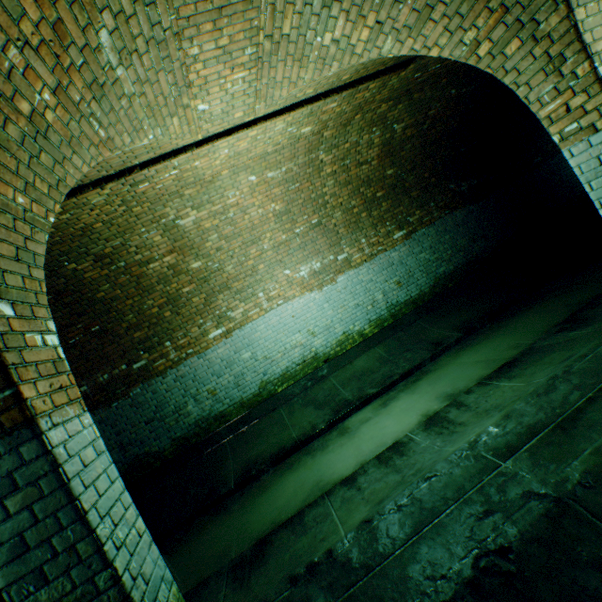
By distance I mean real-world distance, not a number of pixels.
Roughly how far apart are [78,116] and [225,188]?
3.22 metres

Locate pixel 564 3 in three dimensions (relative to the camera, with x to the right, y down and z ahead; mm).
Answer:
(2042, -2305, 2330)

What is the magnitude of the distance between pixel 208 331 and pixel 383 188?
5.29 metres

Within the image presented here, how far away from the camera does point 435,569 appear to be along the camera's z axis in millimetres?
1767

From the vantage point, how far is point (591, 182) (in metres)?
2.83

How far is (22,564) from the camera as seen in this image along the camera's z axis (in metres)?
1.43

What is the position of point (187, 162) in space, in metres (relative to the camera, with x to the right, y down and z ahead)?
(-1.61, -1.97, 4.27)

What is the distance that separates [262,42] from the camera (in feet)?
10.5

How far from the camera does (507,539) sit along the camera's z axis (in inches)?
67.6

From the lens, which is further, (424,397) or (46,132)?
(424,397)

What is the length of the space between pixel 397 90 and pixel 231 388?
662 centimetres

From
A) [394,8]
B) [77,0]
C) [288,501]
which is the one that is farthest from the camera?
[288,501]

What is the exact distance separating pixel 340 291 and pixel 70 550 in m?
6.20

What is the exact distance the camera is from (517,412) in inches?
103

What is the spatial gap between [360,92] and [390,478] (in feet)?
18.1

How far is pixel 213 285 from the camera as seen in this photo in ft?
21.1

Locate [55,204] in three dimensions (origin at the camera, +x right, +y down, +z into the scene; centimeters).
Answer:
(-186, -73, 229)

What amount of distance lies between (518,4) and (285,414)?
21.1ft

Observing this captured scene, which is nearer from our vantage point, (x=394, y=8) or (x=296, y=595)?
(x=296, y=595)

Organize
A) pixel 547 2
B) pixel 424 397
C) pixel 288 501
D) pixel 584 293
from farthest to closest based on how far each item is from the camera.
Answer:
pixel 584 293
pixel 424 397
pixel 288 501
pixel 547 2

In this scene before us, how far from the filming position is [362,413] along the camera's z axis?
526 cm

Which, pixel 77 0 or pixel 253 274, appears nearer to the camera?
pixel 77 0

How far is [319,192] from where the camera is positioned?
21.8 ft
